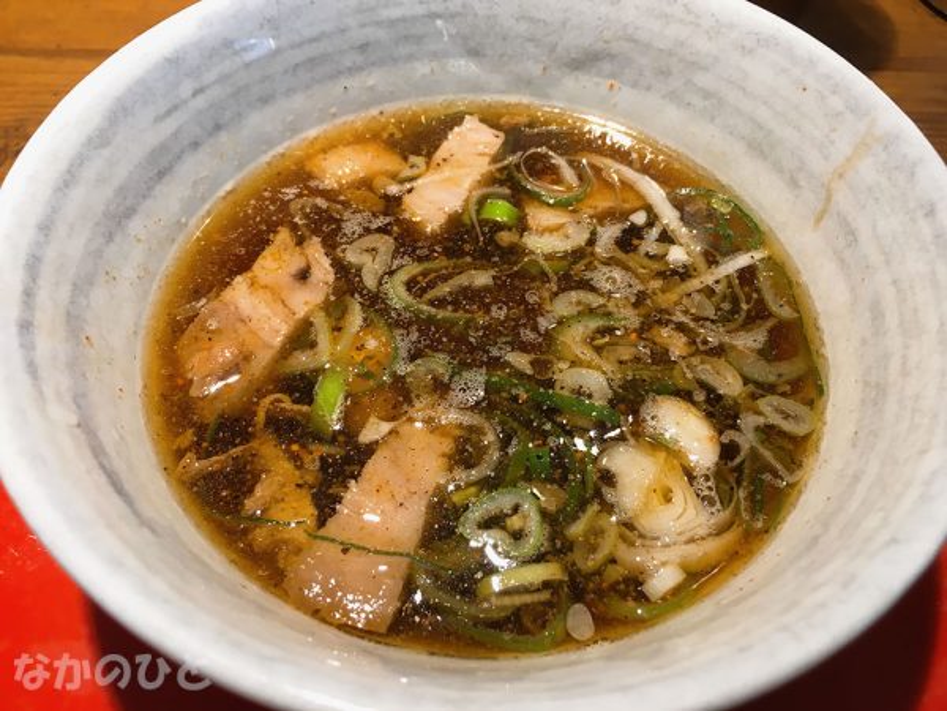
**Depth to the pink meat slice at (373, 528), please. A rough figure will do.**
Around 23 centimeters

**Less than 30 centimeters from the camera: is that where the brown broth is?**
Yes

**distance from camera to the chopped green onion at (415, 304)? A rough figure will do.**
Around 26 centimeters

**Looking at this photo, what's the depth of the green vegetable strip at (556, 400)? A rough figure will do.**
Around 25 centimeters

